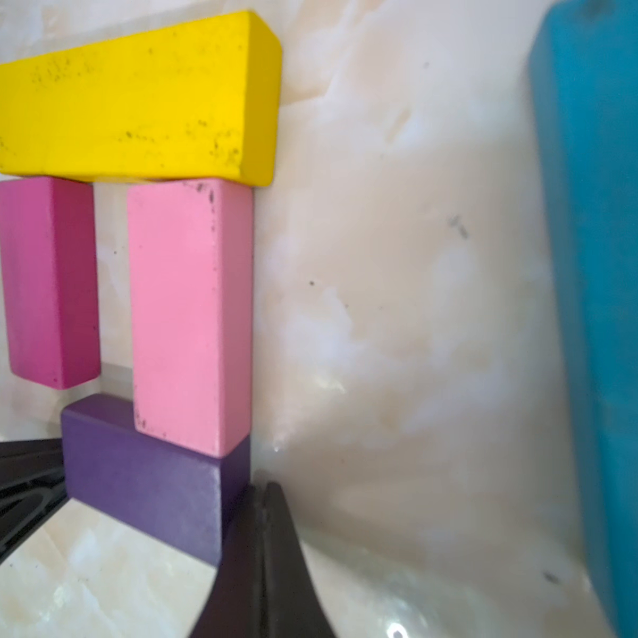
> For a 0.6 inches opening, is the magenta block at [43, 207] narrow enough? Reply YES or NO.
NO.
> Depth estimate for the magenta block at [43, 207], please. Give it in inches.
4.1 inches.
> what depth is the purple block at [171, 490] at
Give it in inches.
3.5 inches.
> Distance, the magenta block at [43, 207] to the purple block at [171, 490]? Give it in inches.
3.3 inches.
